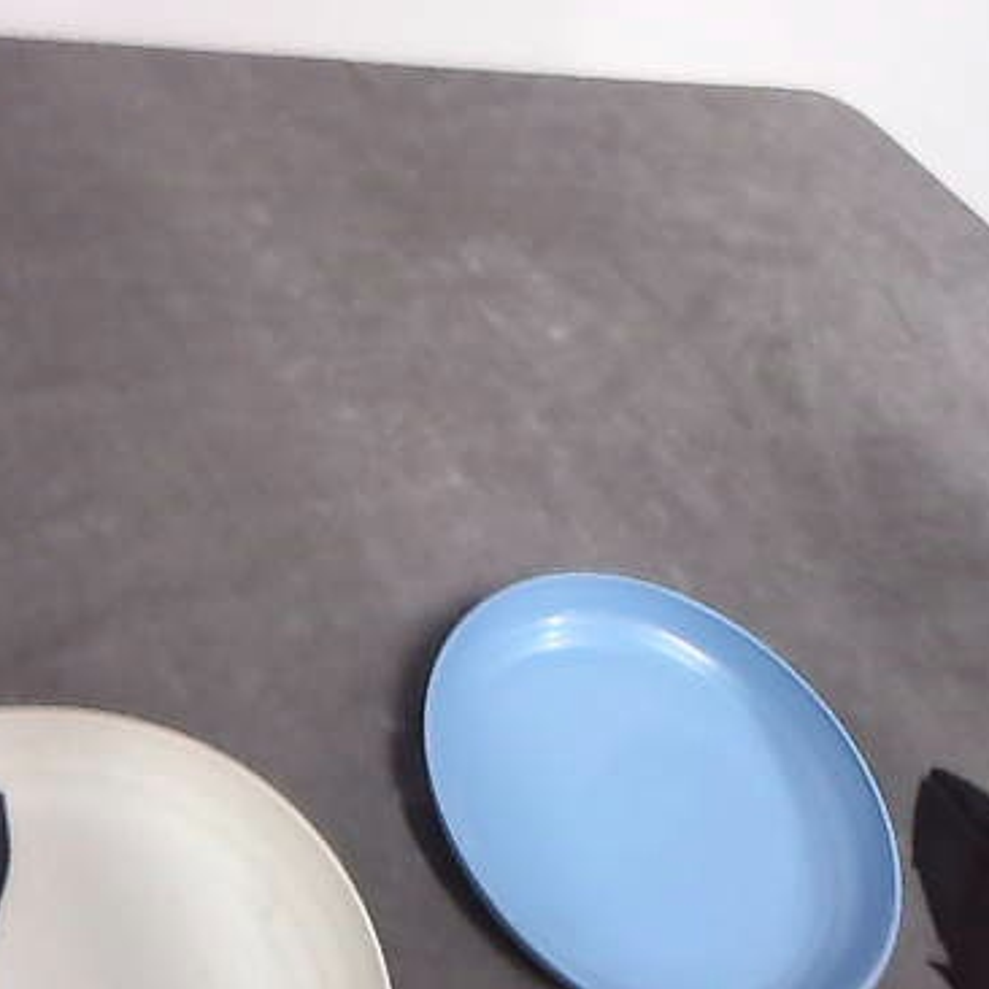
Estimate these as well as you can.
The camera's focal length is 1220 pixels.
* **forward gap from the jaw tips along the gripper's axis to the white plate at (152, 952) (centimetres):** 20.2
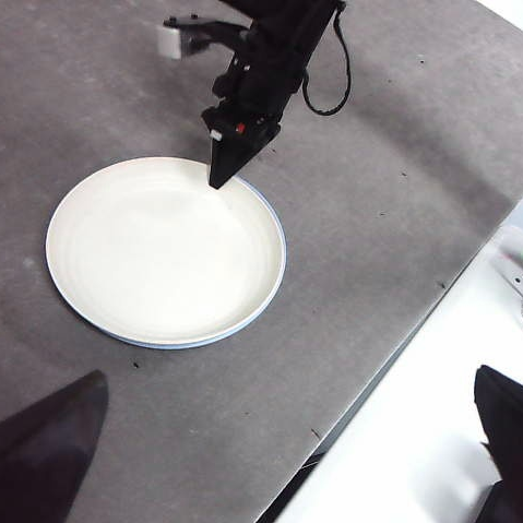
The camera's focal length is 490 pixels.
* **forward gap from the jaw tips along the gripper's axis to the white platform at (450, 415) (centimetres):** 26.8
